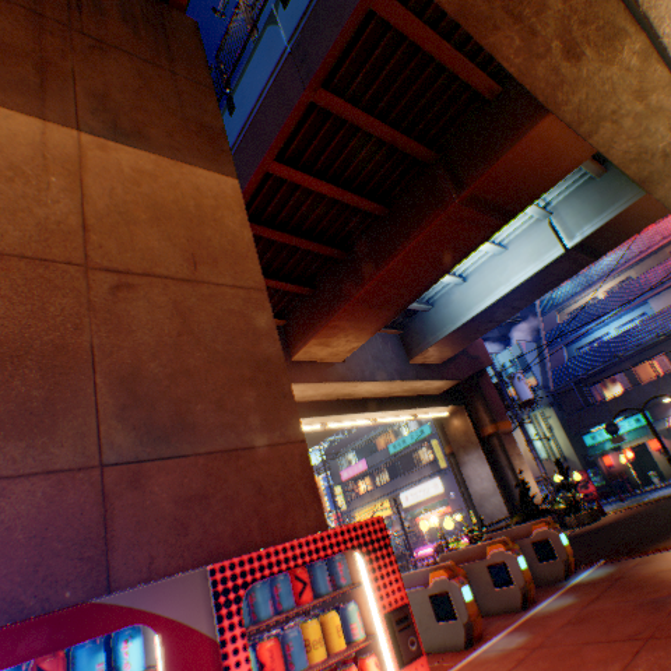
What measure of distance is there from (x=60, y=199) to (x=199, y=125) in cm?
207

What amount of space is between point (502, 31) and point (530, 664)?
8.10 meters

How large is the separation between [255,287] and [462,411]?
18001 millimetres

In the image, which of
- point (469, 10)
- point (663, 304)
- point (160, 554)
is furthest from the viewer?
point (663, 304)

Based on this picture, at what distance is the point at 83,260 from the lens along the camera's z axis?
3.50 m

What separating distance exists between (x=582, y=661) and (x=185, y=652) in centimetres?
512

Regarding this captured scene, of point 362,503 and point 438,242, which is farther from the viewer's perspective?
point 362,503

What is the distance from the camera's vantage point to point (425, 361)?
1808cm

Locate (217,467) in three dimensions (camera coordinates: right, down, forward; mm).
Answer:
(-827, 940, 3242)

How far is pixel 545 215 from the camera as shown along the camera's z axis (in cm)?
1318

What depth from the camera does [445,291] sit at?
16.3 m

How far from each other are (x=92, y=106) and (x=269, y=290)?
900 centimetres

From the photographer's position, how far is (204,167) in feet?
15.9

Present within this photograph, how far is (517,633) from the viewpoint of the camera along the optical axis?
6642 millimetres

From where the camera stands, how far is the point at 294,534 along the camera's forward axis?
3297 mm

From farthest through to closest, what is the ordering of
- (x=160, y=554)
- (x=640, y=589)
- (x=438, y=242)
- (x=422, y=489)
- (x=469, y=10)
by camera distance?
(x=422, y=489), (x=438, y=242), (x=640, y=589), (x=469, y=10), (x=160, y=554)

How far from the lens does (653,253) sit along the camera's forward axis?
97.1ft

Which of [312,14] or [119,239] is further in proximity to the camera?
[312,14]

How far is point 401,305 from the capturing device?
13027mm

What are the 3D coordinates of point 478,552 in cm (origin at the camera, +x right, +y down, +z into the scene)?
(294, 443, 889)

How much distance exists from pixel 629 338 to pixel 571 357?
5431 millimetres

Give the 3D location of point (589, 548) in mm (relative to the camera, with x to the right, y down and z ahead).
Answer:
(6782, 5687, 11418)

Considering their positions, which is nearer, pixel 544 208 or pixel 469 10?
pixel 469 10
